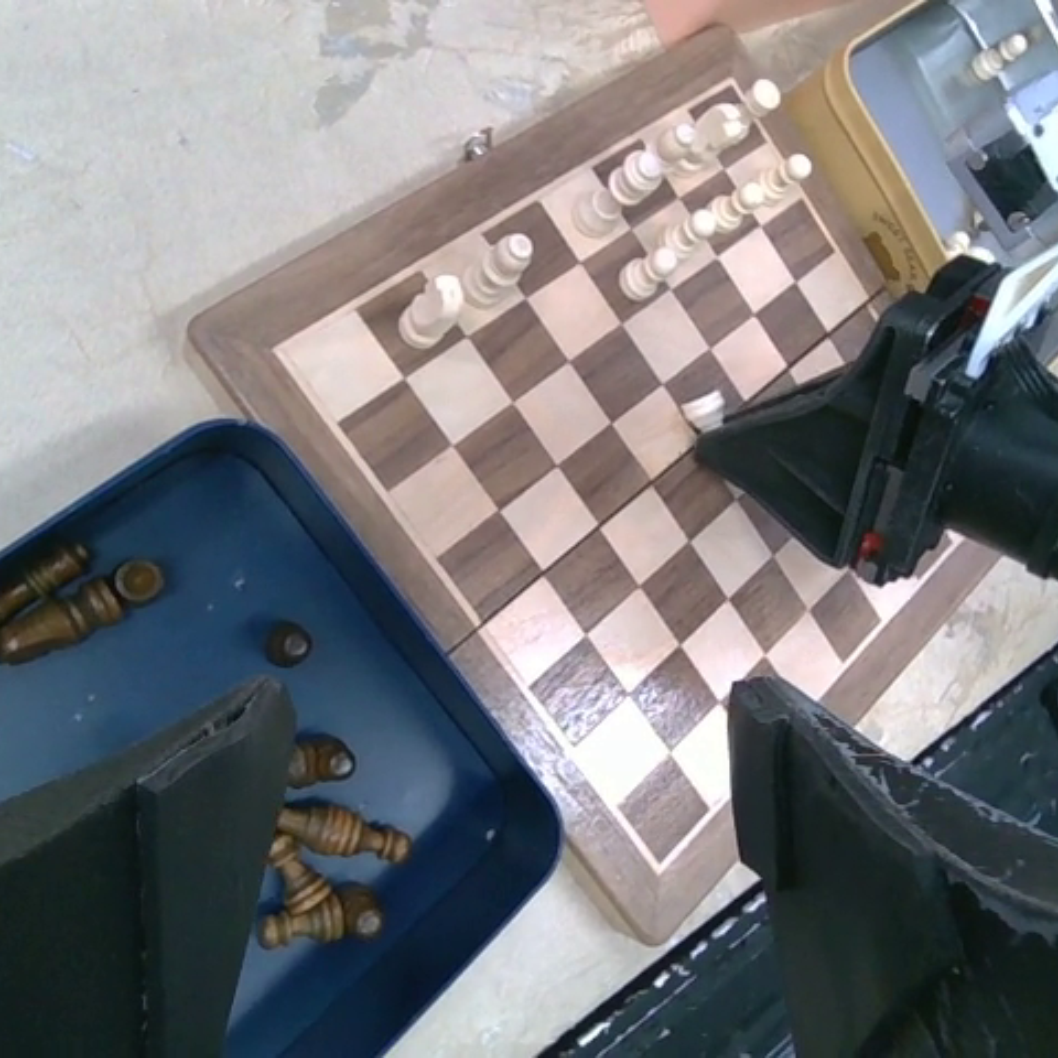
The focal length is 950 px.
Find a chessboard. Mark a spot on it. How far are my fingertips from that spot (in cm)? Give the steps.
Where the fingertips would meet: pixel (522, 698), depth: about 14.8 cm
Chessboard: pixel (613, 589), depth: about 37.2 cm
Forward = object depth - fingertip depth = 37.2 - 14.8 = 22.4 cm
Right of the fingertips: about 2.4 cm
Down from the fingertips: about -0.5 cm
Distance = sqrt(forward^2 + right^2 + down^2) = sqrt(22.4^2 + 2.4^2 + (-0.5)^2) = 22.5 cm
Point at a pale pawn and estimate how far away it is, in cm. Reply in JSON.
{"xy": [497, 274], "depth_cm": 33.5}
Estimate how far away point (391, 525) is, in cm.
33.6
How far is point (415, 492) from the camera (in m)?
0.341
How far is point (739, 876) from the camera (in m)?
0.413
